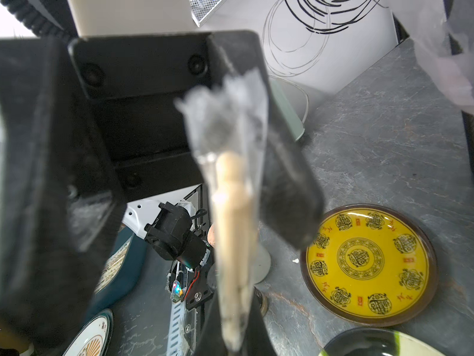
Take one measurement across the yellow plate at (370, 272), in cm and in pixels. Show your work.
Physical size ~ 14.1 cm
Opposite edges: (340, 316), (404, 216)
Size in pixels = sqrt((404 - 340)**2 + (316 - 216)**2) = 119 px
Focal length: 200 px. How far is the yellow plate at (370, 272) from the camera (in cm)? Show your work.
Depth = focal length * physical size / size in pixels = 200 * 14.1 / 119 = 23.7 cm
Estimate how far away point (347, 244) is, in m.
0.28
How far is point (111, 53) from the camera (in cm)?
6.9
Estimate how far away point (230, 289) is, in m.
0.06
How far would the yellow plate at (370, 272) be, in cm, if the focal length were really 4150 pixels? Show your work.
Depth = focal length * physical size / size in pixels = 4150 * 14.1 / 119 = 491.7 cm
